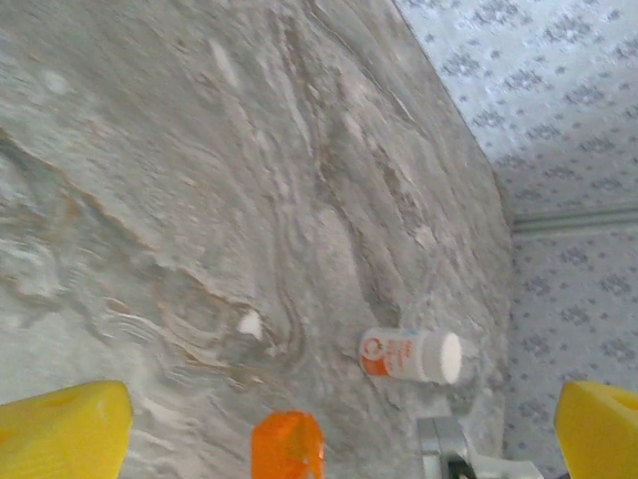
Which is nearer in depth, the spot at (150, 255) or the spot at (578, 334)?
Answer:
the spot at (150, 255)
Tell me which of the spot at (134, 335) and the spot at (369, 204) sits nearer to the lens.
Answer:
the spot at (134, 335)
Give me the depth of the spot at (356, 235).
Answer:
40.7 centimetres
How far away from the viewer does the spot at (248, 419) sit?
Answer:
29.2 centimetres
